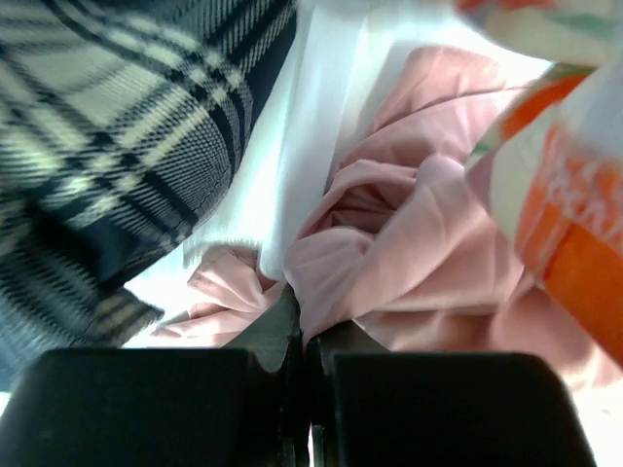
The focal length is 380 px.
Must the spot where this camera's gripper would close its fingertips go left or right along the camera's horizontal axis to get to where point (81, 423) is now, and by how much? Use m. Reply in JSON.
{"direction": "left", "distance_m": 0.017}

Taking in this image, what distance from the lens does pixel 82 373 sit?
0.110ft

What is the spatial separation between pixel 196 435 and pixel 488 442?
2.5cm

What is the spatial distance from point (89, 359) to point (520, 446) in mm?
37

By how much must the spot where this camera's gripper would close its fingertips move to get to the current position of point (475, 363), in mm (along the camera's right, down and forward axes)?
(17, -8, -115)

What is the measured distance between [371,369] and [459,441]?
11mm

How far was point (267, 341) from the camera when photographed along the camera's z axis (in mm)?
85

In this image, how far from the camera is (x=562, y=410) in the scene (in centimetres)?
3.1

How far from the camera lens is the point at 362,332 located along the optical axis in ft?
0.299

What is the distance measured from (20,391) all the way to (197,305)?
234 millimetres

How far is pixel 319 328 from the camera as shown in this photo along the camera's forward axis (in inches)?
3.80

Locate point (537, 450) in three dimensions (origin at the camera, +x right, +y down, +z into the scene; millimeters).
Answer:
(18, 17, 29)

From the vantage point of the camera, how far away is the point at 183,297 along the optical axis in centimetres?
25.4

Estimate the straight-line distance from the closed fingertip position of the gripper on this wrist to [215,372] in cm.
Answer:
11.1

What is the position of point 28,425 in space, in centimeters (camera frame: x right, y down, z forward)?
(-2.3, 1.5, 3.1)

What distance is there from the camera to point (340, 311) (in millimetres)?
102

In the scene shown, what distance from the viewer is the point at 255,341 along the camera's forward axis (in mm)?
85

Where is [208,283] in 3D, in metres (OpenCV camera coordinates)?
(-0.069, 0.031, 0.251)

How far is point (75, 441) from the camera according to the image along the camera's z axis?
0.098ft
